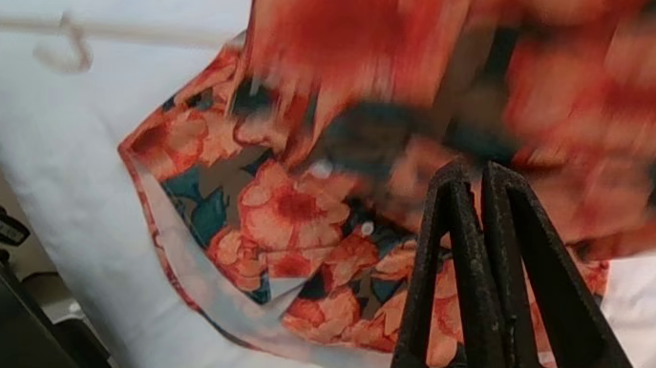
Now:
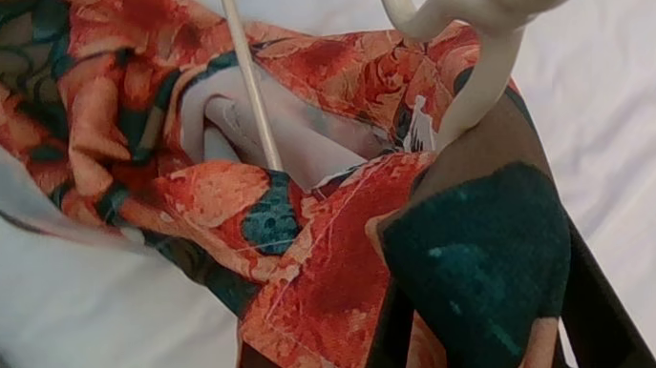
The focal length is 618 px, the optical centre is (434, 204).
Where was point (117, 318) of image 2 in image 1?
out of view
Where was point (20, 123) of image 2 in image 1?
[245, 263]
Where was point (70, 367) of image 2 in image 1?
out of view
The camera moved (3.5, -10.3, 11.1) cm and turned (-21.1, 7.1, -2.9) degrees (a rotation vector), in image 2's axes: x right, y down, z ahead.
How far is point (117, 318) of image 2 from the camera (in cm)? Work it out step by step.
Same point in image 1: out of view, so can't triangulate
Depth by eye ≈ 44.4 cm
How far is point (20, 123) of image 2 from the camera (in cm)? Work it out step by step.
Same point in image 1: (245, 263)
Lens distortion: small
Without the rotation = (245, 263) rotated by (21.1, -7.1, 2.9) degrees = (151, 15)
Disparity in x = 151 - 20 = 131 px
Pixels from centre = 151 - 434 = -283 px
Depth = (focal length × move right - pixels from centre × move ahead) / disparity = (618 × 3.5 - (-283) × 11.1) / 131 = (2163 - (-3141.3)) / 131 = 5304.3 / 131 = 40.5 cm
